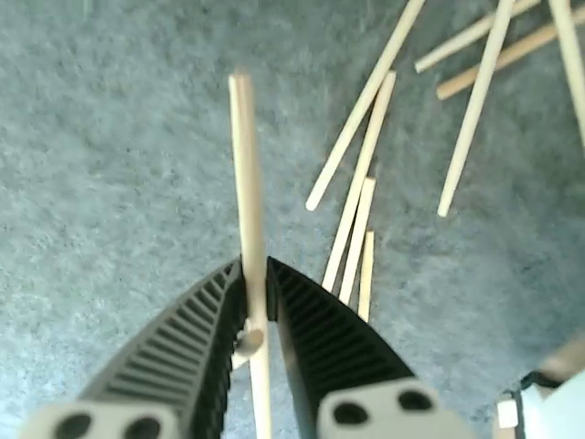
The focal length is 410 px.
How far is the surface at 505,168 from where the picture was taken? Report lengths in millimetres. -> 197 mm
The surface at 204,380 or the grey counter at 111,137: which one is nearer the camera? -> the surface at 204,380
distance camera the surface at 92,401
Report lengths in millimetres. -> 77 mm
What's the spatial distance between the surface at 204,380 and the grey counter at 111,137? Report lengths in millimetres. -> 157 mm
